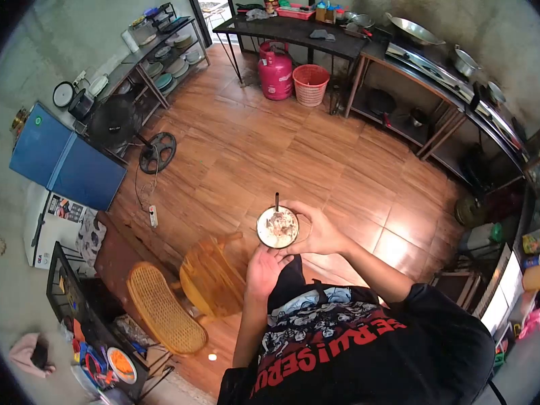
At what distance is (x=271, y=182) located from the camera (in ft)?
5.420

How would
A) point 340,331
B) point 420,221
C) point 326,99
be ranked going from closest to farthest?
1. point 340,331
2. point 420,221
3. point 326,99

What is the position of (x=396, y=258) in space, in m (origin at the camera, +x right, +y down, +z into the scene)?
(0.989, 0.439, 1.371)

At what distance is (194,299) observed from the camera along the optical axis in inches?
39.72

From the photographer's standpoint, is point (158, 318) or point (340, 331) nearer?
point (340, 331)

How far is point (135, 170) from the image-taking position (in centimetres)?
184.6

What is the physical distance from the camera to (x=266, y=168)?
5.613 feet

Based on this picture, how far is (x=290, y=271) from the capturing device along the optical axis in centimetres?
79.7

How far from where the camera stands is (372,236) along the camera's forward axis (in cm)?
145.8

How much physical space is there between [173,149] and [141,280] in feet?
4.646

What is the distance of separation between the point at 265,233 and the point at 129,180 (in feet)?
6.934

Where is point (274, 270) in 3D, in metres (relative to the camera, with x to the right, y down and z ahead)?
(0.010, 0.171, 0.501)

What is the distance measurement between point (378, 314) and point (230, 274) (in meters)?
0.920

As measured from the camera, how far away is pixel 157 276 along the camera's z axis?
87.5 centimetres

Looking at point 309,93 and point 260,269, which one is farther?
point 309,93

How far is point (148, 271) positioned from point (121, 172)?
4.816ft

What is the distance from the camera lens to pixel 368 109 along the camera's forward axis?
5.166 feet

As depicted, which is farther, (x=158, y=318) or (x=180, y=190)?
(x=180, y=190)

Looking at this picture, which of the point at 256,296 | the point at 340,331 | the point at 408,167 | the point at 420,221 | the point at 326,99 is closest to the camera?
the point at 340,331

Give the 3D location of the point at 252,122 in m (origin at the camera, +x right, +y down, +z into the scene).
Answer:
(-0.167, -0.755, 1.856)

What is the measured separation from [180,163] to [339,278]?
170.8 centimetres

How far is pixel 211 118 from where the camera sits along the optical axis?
75.13 inches

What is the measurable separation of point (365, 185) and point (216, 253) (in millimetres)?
1237
